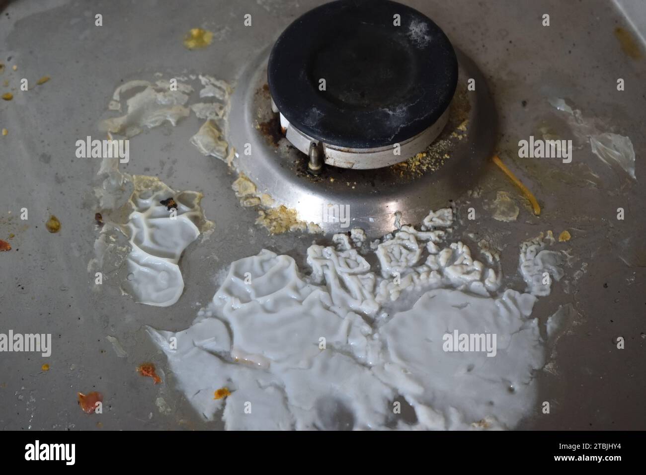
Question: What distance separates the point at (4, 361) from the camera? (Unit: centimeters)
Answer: About 36.0 cm.

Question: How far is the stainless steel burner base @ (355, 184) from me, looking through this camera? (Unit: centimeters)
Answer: Somewhere near 37.5 cm.

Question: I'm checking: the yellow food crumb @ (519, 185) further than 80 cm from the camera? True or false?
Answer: False

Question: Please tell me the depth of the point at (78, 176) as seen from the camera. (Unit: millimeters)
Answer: The point at (78, 176) sits about 388 mm away.

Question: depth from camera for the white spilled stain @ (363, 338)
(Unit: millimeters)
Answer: About 359 mm from the camera.

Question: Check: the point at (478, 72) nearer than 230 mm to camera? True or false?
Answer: False

